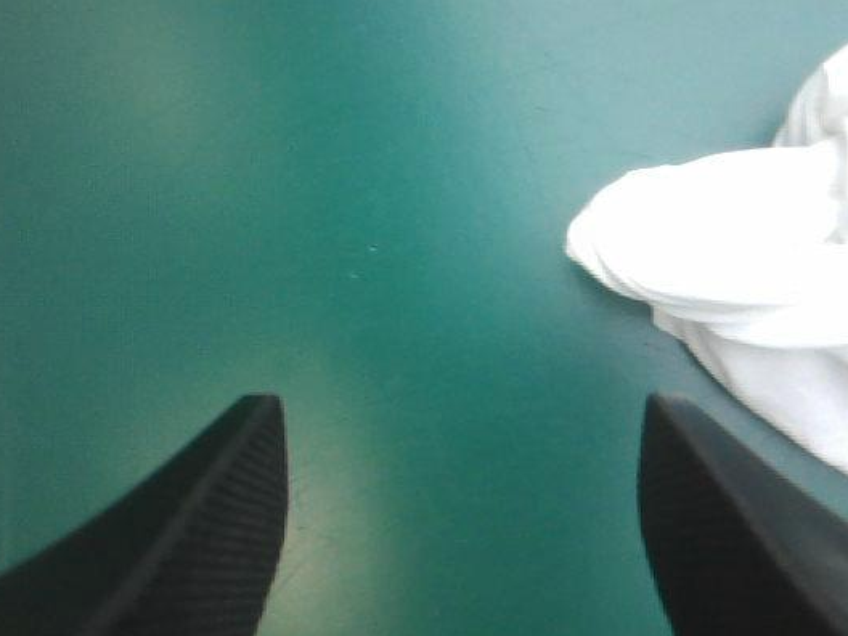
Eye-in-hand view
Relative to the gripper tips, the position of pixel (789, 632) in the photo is lower.
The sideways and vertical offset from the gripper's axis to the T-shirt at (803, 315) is 11.6 centimetres right and 4.8 centimetres down.
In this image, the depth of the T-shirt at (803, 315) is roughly 27.1 centimetres.
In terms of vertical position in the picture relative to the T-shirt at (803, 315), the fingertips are further down.
